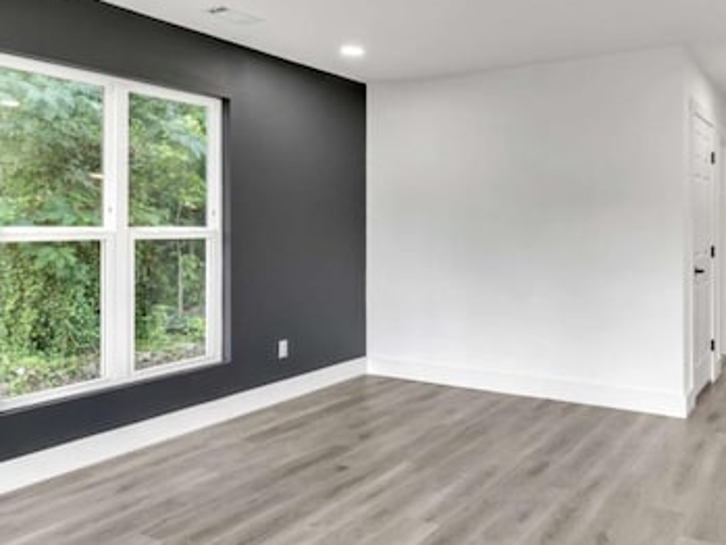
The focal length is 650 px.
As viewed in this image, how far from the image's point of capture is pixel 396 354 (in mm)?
5626

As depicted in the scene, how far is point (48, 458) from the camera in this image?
12.0 ft

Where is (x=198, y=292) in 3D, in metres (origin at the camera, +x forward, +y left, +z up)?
(4.55, 1.05, -0.12)

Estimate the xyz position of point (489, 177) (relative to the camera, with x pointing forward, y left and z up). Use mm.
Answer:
(4984, -1000, 739)

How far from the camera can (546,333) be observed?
4.75 meters

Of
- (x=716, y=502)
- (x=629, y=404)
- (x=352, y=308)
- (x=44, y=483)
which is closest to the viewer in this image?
(x=716, y=502)

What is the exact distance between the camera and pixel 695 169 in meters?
4.37

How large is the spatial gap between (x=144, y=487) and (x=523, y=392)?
8.70ft

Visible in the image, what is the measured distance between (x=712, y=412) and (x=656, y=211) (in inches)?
56.1

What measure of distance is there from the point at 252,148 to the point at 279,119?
351 mm

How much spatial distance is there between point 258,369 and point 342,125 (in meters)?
2.05

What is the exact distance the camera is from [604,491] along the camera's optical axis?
308 centimetres

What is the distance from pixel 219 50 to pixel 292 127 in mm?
789

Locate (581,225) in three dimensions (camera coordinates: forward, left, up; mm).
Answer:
(4519, -1577, 337)

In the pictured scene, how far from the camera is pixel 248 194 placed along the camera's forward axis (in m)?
4.66

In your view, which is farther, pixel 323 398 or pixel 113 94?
pixel 323 398

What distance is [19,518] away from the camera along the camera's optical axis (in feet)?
10.5

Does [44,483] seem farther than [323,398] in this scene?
No

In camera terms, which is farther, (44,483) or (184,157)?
(184,157)

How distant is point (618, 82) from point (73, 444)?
3964 millimetres

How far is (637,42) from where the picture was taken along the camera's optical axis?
3971 mm

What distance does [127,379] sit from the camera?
412 cm

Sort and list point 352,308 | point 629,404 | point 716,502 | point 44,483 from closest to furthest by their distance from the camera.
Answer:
point 716,502
point 44,483
point 629,404
point 352,308
